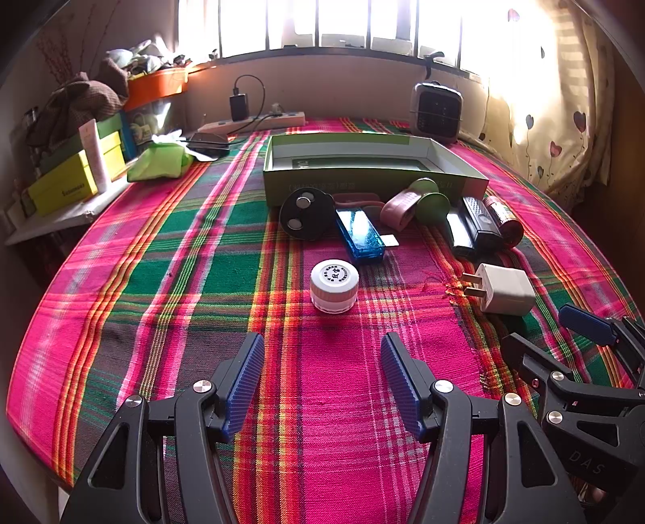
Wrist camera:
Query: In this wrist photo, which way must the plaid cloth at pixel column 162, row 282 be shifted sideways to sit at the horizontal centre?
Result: right
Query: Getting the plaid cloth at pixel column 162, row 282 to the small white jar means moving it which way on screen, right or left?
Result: right
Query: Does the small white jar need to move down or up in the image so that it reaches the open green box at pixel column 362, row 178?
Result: up
